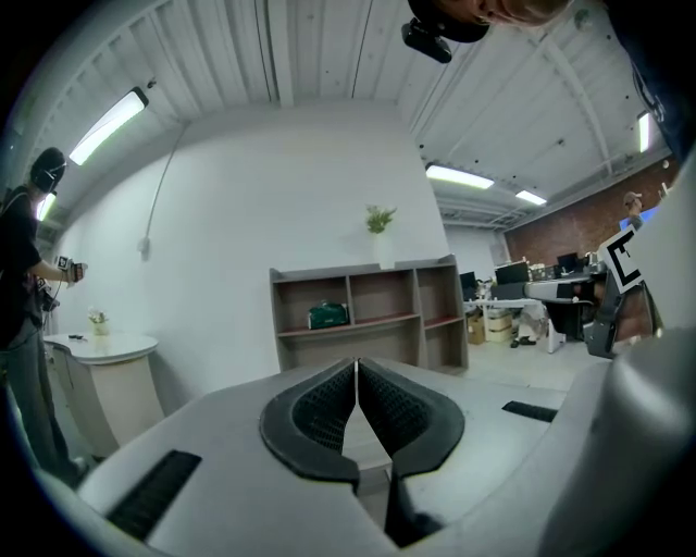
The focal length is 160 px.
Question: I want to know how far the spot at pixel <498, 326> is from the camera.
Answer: It's 234.5 cm away.

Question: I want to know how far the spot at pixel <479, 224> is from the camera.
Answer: It's 337.8 cm away.

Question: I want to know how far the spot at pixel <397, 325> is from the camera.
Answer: It's 79.8 cm away.

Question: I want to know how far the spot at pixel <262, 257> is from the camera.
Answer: It's 76.0 cm away.

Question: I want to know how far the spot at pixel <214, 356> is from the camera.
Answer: It's 66.1 cm away.

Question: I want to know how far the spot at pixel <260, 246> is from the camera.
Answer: It's 76.6 cm away.

